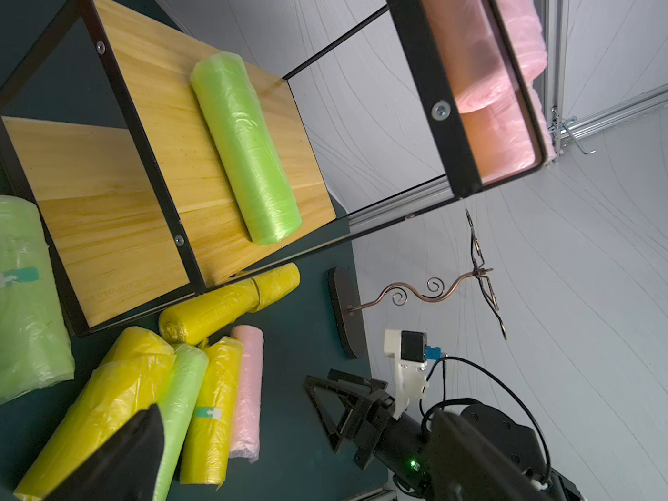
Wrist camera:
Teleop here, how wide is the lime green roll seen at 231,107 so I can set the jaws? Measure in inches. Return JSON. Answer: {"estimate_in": 1.7}
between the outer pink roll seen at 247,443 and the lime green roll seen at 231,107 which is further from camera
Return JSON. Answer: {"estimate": "outer pink roll"}
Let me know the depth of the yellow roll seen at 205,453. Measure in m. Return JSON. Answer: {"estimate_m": 0.331}
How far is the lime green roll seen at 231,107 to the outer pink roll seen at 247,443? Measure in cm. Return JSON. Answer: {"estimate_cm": 33.6}
